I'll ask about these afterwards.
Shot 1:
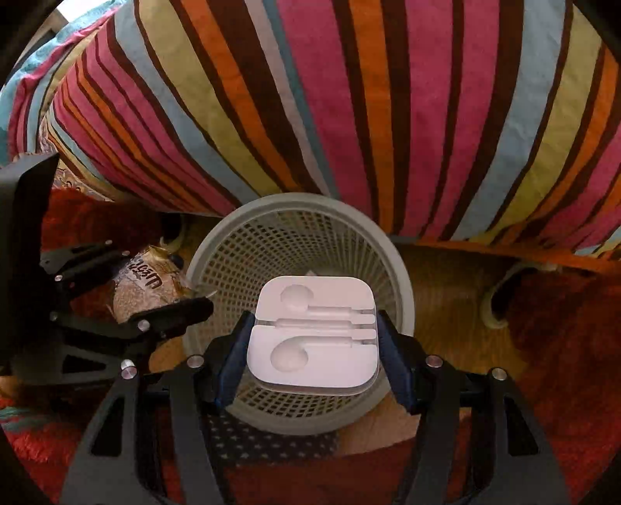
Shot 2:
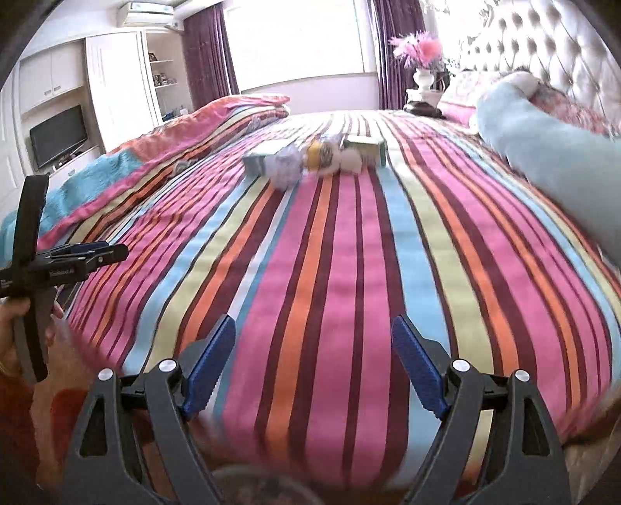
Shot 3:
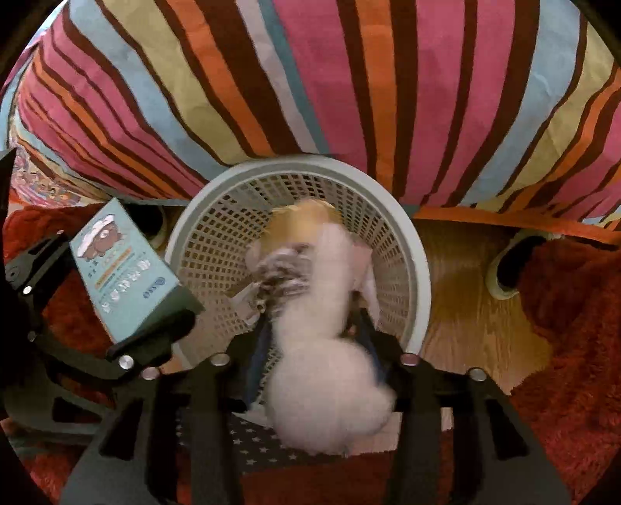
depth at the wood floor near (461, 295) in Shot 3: 342mm
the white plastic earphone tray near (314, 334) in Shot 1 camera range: 98mm
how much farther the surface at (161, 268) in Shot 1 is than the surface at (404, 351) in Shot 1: 64mm
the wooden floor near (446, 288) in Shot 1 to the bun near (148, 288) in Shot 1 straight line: 425mm
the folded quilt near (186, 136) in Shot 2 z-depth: 692mm
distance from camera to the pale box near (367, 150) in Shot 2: 402mm
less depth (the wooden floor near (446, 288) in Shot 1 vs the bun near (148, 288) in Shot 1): The bun
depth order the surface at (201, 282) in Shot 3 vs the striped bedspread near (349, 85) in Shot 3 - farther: The surface at (201, 282) in Shot 3
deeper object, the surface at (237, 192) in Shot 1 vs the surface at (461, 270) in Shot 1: The surface at (461, 270) in Shot 1
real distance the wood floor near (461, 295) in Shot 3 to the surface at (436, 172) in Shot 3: 255mm
